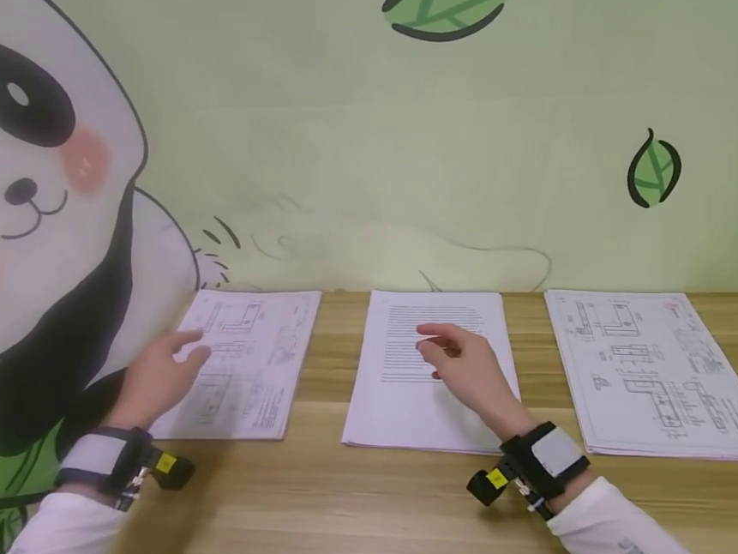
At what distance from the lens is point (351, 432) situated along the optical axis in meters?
0.539

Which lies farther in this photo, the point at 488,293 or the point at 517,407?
the point at 488,293

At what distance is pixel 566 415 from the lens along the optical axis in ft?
1.755

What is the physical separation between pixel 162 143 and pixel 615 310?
28.34 inches

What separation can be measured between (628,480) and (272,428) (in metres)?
0.409

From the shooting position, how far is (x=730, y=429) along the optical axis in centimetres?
49.0

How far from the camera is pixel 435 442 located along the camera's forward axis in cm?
51.3

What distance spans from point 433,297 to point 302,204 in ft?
0.875

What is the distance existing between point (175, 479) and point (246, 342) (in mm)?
275

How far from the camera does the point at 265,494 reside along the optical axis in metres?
0.497

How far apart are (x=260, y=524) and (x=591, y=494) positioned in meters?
0.334

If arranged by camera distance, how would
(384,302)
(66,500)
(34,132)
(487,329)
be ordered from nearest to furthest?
(66,500) → (34,132) → (487,329) → (384,302)

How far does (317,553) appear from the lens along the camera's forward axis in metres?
0.447

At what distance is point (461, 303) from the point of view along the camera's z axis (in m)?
0.710

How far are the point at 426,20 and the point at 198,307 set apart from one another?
1.905 feet

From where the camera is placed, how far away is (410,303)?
0.721m

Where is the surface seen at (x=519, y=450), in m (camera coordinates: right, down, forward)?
(0.131, 0.168, 0.378)

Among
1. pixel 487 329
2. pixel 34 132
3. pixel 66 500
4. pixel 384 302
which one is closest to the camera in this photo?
pixel 66 500

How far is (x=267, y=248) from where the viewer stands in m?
0.728

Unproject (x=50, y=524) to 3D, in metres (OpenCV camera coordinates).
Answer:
(-0.232, 0.201, 0.334)

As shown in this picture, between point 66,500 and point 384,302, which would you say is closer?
point 66,500

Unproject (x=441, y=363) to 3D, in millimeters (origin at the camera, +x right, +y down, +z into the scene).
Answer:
(74, 98, 447)

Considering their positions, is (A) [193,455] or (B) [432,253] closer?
(A) [193,455]
